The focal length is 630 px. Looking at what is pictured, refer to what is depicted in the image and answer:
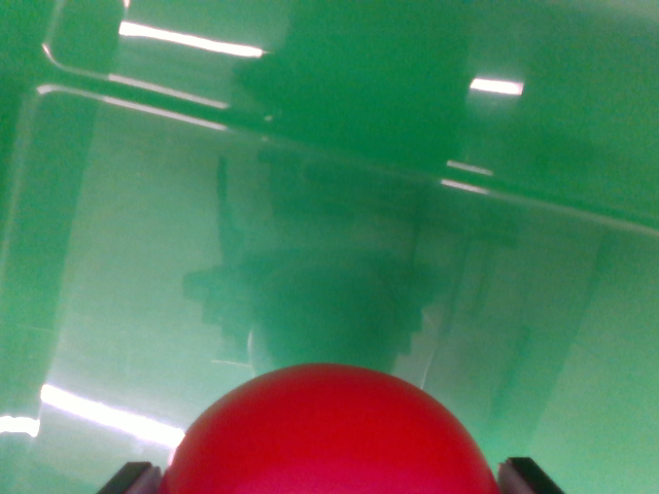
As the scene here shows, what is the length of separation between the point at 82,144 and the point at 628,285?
191 millimetres

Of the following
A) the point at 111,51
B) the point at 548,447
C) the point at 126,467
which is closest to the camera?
the point at 126,467

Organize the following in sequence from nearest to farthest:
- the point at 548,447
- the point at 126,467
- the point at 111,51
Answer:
the point at 126,467 → the point at 111,51 → the point at 548,447

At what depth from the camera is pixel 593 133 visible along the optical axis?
0.213 meters

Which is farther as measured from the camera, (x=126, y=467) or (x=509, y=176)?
(x=509, y=176)

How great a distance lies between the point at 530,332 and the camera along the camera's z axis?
0.222 meters

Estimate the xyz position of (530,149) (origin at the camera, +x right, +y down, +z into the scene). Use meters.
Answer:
(0.066, -0.035, 0.213)

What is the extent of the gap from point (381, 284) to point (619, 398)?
95mm

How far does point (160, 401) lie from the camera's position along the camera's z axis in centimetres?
22.1

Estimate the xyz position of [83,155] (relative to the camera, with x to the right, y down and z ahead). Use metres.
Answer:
(-0.082, -0.032, 0.209)

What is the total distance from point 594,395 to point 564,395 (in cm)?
1.1

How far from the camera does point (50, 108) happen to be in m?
0.206

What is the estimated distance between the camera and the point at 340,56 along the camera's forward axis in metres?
0.207

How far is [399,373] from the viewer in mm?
222

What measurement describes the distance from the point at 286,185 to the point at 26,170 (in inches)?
3.35

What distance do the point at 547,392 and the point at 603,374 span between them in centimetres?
2.1

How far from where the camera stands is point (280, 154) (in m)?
0.211

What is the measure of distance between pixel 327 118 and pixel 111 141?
72mm

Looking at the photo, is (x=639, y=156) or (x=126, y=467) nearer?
(x=126, y=467)

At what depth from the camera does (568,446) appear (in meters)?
0.228

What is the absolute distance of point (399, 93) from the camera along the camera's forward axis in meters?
0.209

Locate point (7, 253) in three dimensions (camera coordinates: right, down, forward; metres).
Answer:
(-0.109, 0.000, 0.212)
